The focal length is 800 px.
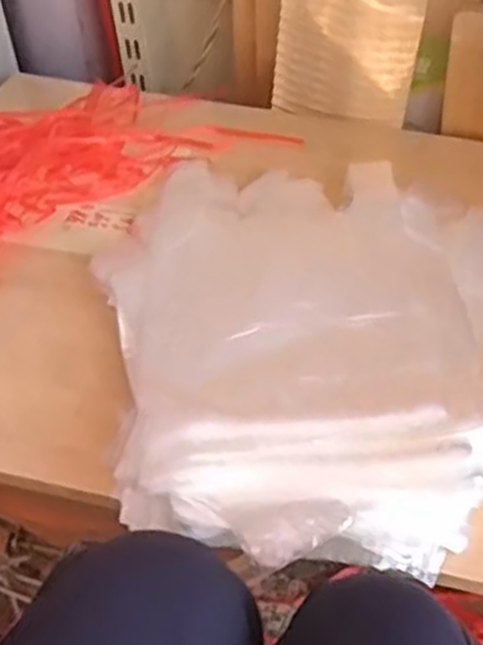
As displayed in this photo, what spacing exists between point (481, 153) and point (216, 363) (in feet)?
1.399

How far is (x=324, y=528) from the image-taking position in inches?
20.01

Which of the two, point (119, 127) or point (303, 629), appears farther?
point (119, 127)

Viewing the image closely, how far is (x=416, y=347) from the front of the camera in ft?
2.072

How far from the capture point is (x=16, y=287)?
73.9cm

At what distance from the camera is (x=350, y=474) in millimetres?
531

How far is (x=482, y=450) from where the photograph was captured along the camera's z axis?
52.6cm

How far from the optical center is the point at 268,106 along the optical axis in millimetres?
934

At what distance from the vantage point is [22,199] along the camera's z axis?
31.11 inches

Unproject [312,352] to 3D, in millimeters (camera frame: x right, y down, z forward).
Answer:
(57, 24, 638)

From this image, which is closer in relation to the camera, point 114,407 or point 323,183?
point 114,407

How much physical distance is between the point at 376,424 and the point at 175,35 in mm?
671

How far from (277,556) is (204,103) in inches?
23.80

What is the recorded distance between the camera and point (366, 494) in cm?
53.3

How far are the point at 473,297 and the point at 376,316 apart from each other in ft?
0.309

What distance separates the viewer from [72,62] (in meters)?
1.042

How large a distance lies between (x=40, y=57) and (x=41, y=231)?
0.355 metres

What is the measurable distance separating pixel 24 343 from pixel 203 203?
0.210 metres

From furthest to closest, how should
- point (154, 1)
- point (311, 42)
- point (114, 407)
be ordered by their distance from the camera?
point (154, 1), point (311, 42), point (114, 407)

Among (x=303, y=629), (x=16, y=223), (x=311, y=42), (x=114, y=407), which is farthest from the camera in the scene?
(x=311, y=42)

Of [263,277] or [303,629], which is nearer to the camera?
[303,629]

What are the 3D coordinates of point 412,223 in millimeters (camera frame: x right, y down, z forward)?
(160, -92, 728)

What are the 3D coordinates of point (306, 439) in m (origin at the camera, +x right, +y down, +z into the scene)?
(0.045, 0.080, 0.554)
